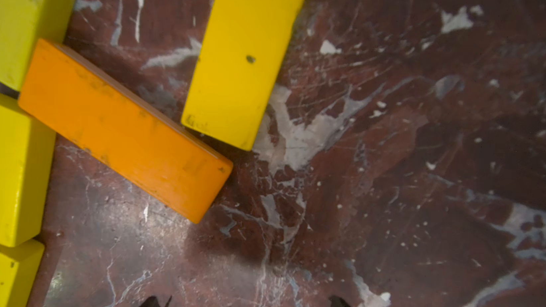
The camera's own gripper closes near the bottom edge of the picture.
the orange block @ (71, 95) along-axis offset from fingertips:
3.1 centimetres
the side yellow block @ (257, 5) ahead of fingertips along the gripper's pointing direction:
3.3 centimetres
gripper lateral delta to the side yellow block @ (257, 5):
right: 0.5 centimetres
sideways offset of the orange block @ (71, 95) from fingertips:
left: 6.9 centimetres
